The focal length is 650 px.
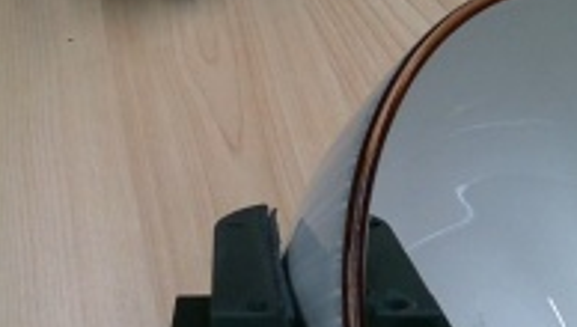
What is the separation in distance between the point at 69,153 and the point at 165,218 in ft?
0.17

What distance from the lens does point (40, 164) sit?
25.3 cm

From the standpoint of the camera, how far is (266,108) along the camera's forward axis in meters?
0.27

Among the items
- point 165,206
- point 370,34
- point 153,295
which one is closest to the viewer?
point 153,295

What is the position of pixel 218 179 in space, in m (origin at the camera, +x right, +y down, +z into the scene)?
(-0.027, 0.006, 0.247)

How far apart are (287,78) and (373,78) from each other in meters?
0.04

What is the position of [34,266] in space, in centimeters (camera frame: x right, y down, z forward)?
(-9.2, 3.7, 22.7)

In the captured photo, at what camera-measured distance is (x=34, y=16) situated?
0.988ft

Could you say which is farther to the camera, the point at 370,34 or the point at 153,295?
the point at 370,34

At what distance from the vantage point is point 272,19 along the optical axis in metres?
0.30

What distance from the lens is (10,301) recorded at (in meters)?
0.22

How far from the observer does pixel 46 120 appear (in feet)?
0.87

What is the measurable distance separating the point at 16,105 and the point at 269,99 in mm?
108

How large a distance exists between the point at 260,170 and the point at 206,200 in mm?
24

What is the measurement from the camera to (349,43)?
0.29 meters

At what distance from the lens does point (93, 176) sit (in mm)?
249

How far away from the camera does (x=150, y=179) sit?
0.25 meters

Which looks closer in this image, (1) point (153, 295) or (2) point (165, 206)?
(1) point (153, 295)

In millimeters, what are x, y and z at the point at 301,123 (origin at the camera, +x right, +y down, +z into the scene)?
(5, -16, 263)

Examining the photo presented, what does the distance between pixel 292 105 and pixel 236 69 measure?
31 mm

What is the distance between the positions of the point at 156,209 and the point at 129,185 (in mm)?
16

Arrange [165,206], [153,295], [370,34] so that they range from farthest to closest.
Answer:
[370,34] > [165,206] > [153,295]
